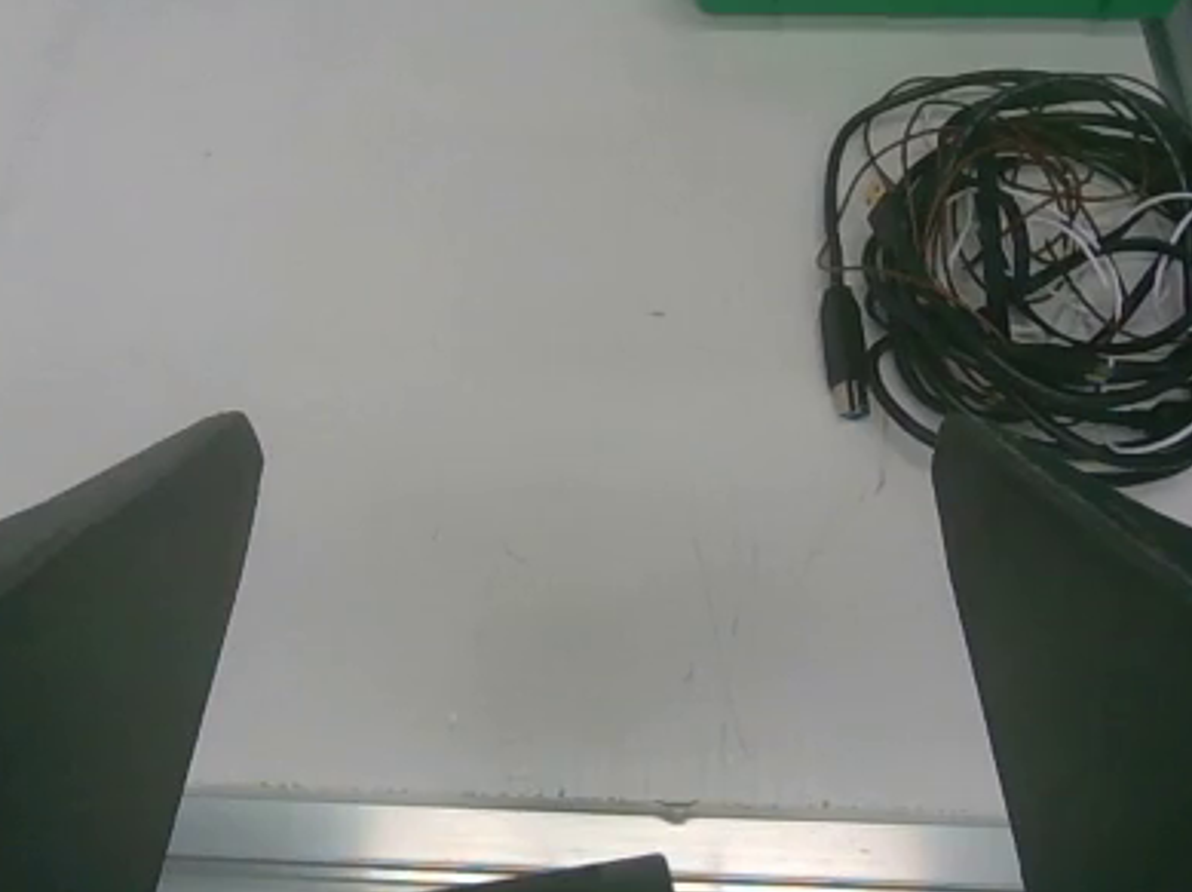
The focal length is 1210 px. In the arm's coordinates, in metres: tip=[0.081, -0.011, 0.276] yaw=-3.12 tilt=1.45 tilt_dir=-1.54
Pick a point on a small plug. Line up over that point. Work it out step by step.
Small plug: at (847, 357)
Spot straight below the gripper: (636, 814)
Offset right in the image ≈ 0.083 m
Offset up in the image ≈ 0.164 m
Image right, in the arm's axes = (cos(yaw), sin(yaw)) = (cos(-3.12), sin(-3.12)) = (-1.000, -0.022)
Image up, in the arm's axes = (-sin(yaw), cos(yaw)) = (0.022, -1.000)
Move = offset right × image right + offset up × image up = 0.083 × (-1.000, -0.022) + 0.164 × (0.022, -1.000) = (-0.079, -0.166) m
Goal = tip + move = (0.081, -0.011) + (-0.079, -0.166) = (0.002, -0.177) m
Length of the move = √((-0.079)² + (-0.166)²) = 0.184 m
Lined up already (within 0.02 m)? 0.184 ≥ 0.02, so no
